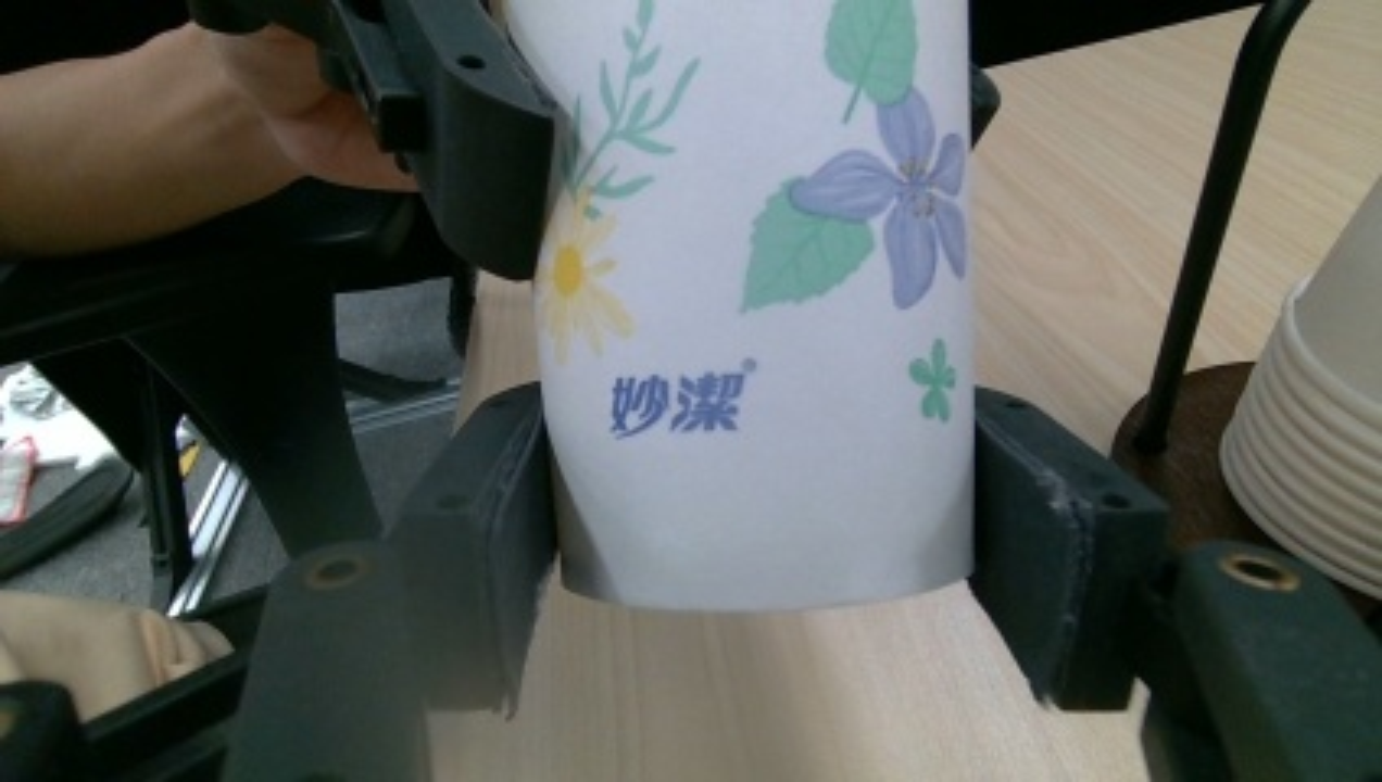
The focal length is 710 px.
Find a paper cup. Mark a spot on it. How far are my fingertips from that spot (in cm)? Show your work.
Where the fingertips would meet: at (744, 444), depth ≈ 11.2 cm
Paper cup: at (751, 294), depth ≈ 6.2 cm
Forward = object depth − fingertip depth = 6.2 − 11.2 = -5.0 cm
Right of the fingertips ≈ -0.3 cm
Down from the fingertips ≈ -1.7 cm
Straight-line distance = √(forward² + right² + down²) = √((-5.0)² + (-0.3)² + (-1.7)²) = 5.3 cm
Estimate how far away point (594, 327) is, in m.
0.068
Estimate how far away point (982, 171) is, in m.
0.346
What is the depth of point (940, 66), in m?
0.066
